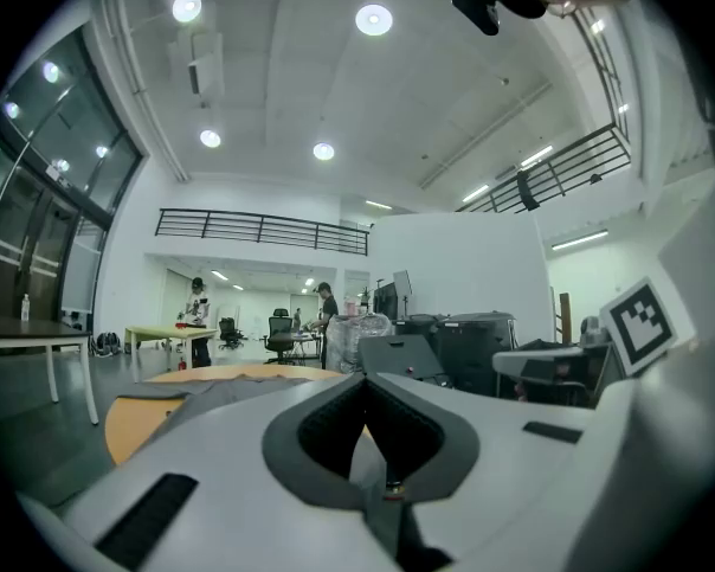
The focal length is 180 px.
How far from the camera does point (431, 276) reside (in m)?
2.733

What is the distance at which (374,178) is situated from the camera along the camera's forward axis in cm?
562.8

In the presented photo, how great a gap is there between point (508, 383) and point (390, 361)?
759 mm

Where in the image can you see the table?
[134, 421]

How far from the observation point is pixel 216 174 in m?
3.874

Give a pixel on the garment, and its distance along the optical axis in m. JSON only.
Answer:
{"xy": [221, 390], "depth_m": 0.546}

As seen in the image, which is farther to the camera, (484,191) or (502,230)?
(484,191)

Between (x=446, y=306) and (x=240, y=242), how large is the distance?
4659 mm

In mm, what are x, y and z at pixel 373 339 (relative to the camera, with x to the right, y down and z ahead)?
(101, 342, 1117)

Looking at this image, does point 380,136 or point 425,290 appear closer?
point 425,290

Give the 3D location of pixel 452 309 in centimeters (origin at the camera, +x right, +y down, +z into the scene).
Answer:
(131.0, 33.0, 228.2)

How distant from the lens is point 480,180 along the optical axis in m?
5.325

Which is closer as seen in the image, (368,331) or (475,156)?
(368,331)

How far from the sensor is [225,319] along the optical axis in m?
5.972

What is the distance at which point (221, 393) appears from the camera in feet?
1.698

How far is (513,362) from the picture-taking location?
0.139 metres

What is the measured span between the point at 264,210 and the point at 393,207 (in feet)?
14.155

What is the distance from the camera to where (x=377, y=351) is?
1045 mm

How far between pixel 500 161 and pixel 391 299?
239.29 inches
